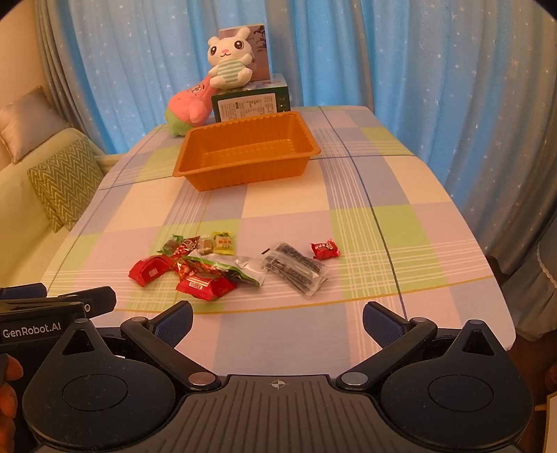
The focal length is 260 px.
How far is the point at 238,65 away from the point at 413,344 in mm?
717

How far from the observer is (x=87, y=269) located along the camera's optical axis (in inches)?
14.89

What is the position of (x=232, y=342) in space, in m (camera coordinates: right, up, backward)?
(-0.052, -0.115, -0.280)

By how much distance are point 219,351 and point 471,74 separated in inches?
43.74

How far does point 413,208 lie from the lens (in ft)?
1.342

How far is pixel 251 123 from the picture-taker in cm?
57.4

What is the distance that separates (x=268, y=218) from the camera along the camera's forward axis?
0.425 metres

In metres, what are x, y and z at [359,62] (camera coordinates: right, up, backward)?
(0.278, 0.604, -0.703)

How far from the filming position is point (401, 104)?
81.8cm

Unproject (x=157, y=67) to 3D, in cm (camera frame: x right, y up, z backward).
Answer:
(-54.1, 77.8, -88.6)

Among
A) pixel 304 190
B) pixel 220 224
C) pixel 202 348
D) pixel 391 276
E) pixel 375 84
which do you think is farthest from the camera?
pixel 375 84

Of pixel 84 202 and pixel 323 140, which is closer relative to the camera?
pixel 323 140

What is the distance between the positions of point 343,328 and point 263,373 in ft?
0.334

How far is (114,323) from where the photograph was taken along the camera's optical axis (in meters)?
0.302

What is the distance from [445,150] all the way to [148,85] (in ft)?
4.489

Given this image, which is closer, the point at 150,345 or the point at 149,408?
the point at 149,408

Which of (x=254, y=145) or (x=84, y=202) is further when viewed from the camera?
(x=84, y=202)

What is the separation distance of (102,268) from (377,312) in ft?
1.445

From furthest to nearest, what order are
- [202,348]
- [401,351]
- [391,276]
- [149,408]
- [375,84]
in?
1. [375,84]
2. [391,276]
3. [202,348]
4. [401,351]
5. [149,408]

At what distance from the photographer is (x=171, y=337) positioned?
0.098 metres

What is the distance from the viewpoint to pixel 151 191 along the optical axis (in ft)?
1.728

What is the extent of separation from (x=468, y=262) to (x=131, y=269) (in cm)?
50.7

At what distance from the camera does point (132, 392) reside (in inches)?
1.83
